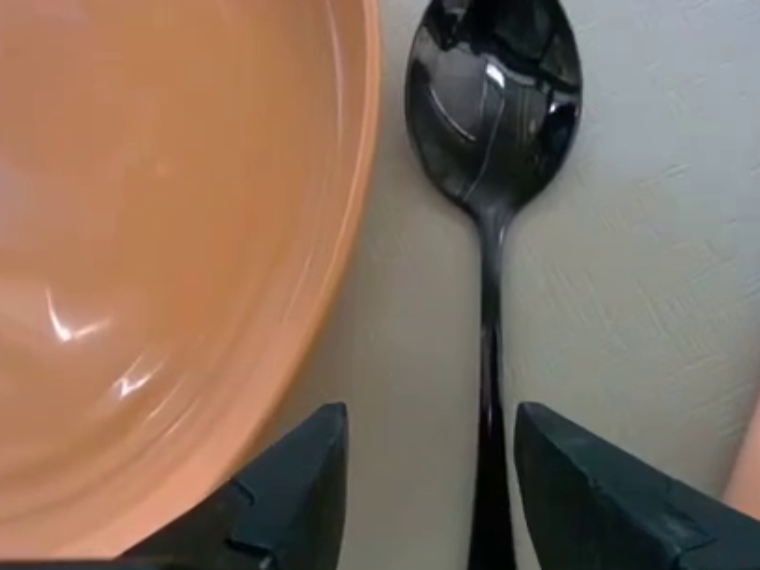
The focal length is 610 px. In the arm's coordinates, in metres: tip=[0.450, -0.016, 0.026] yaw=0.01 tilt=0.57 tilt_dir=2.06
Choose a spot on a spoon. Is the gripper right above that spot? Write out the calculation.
Spoon: pixel (492, 113)
Spot straight below the gripper: (471, 432)
Gap right in the image ≈ 0.007 m
Gap up in the image ≈ 0.069 m
Image right, in the arm's axes = (cos(yaw), sin(yaw)) = (cos(0.01), sin(0.01)) = (1.000, 0.010)
Image up, in the arm's axes = (-sin(yaw), cos(yaw)) = (-0.010, 1.000)
Move = gap right · image right + gap up · image up = 0.007 · (1.000, 0.010) + 0.069 · (-0.010, 1.000) = (0.006, 0.069) m
Goal = tip + move = (0.450, -0.016) + (0.006, 0.069) = (0.456, 0.053) m
Length of the move = √(0.006² + 0.069²) = 0.069 m
Lined up (within 0.02 m)? 0.069 ≥ 0.02, so no
